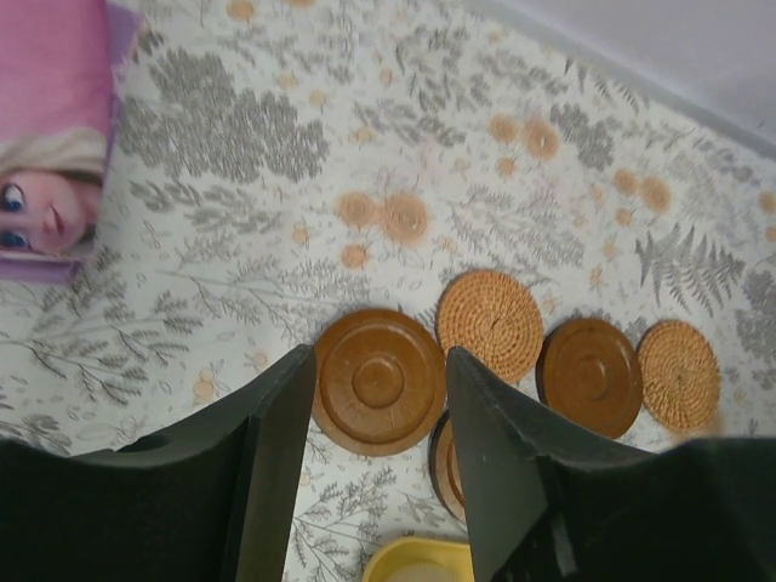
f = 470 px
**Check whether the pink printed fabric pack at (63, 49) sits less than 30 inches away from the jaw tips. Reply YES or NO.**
YES

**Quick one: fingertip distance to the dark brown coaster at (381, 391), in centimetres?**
approx. 21.2 centimetres

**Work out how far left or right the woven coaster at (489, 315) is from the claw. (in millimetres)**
right 86 millimetres

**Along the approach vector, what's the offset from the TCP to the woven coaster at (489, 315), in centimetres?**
approx. 16.0 centimetres

